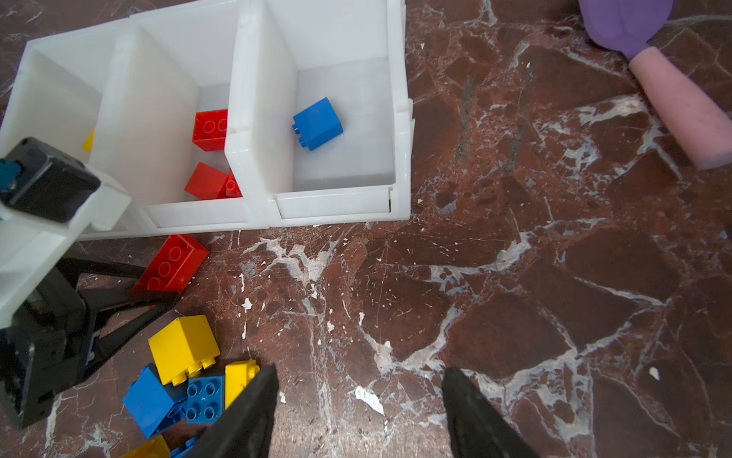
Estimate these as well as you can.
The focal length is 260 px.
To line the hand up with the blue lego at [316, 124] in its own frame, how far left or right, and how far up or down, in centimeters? left 4.2 cm and up 6.1 cm
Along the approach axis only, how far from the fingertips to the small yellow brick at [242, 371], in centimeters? 8.0 cm
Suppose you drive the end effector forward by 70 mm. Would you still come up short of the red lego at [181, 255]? yes
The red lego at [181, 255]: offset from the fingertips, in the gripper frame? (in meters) left 0.166 m, down 0.039 m and forward 0.140 m
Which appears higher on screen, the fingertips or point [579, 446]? the fingertips
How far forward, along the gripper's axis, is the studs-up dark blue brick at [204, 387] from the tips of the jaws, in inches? 2.9 in
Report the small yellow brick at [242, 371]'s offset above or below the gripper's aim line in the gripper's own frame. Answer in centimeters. down 10.6 cm
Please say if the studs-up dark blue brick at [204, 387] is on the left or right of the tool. left
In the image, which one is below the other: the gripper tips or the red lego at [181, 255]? the gripper tips
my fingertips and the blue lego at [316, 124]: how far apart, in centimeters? 21.5 cm
